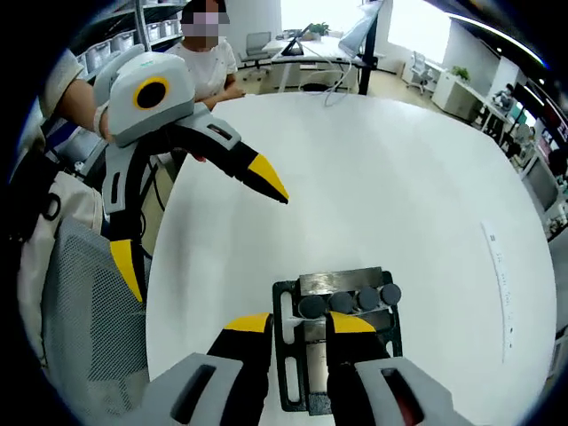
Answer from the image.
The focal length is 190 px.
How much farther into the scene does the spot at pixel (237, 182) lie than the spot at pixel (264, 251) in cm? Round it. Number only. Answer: 6
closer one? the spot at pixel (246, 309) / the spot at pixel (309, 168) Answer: spot at pixel (246, 309)
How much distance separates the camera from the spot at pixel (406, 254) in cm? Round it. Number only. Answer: 21
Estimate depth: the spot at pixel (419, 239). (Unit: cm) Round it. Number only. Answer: 22
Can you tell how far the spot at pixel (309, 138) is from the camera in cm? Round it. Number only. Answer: 33
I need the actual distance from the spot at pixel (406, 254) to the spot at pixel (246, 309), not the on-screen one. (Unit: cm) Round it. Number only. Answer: 21
